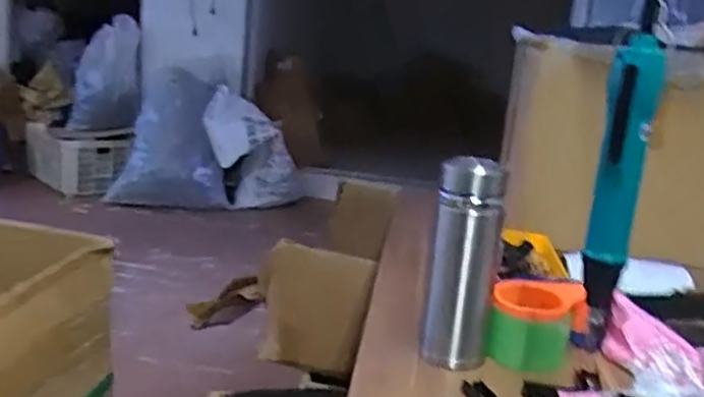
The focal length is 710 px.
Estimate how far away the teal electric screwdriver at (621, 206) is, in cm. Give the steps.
Edges: (644, 34), (595, 347)
True size parallel to the image plane ≈ 25.0 cm
Size in pixels = √((644 - 595)² + (347 - 34)²) = 317 px
Distance = focal length · true size / size in pixels = 710 · 25.0 / 317 = 56.0 cm
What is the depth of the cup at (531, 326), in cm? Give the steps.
Edges: (488, 326), (587, 326)
True size parallel to the image plane ≈ 10.8 cm
Size in pixels = 587 - 488 = 99 px
Distance = focal length · true size / size in pixels = 710 · 10.8 / 99 = 77.5 cm
